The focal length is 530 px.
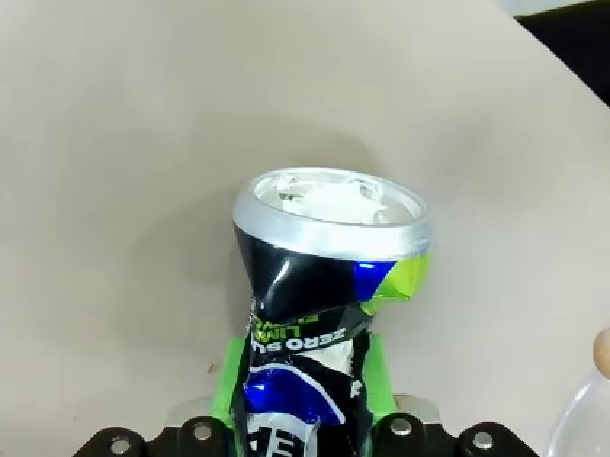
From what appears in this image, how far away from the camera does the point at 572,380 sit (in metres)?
0.190

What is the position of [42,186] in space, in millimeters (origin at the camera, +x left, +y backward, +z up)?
(78, -142, 13)

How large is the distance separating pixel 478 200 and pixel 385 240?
0.059 metres

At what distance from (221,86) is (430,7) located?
65 mm

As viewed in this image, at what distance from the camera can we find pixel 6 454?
0.554ft

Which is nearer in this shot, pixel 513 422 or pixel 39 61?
pixel 39 61

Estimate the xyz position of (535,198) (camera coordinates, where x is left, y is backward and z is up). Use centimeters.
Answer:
(-7.6, -16.3, 1.0)

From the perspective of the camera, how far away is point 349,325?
12.9cm

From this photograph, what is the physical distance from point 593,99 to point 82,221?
169 millimetres

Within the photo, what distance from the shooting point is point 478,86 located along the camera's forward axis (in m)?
0.150

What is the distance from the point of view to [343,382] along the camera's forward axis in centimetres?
12.8

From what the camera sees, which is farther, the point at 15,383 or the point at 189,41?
the point at 15,383

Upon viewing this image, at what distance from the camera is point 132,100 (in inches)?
5.47

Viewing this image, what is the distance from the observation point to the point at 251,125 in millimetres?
145

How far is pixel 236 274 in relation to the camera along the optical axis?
0.158m

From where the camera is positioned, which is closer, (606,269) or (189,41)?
(189,41)

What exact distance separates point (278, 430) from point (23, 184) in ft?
0.333
